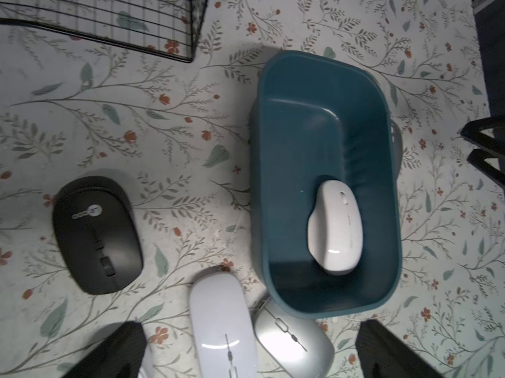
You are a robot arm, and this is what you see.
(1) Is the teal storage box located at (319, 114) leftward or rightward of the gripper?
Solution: right
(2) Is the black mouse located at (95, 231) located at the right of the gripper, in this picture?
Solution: no
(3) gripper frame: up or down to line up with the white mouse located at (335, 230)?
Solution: down
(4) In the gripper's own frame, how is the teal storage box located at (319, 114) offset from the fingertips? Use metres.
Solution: right by 0.10 m; up by 0.05 m; forward by 0.26 m
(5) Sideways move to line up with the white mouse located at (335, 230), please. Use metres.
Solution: right by 0.10 m
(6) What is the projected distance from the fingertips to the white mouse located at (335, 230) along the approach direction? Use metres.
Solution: 0.15 m
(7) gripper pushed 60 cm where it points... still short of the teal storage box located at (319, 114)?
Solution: no
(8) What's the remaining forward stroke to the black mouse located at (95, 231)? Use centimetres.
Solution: 9 cm
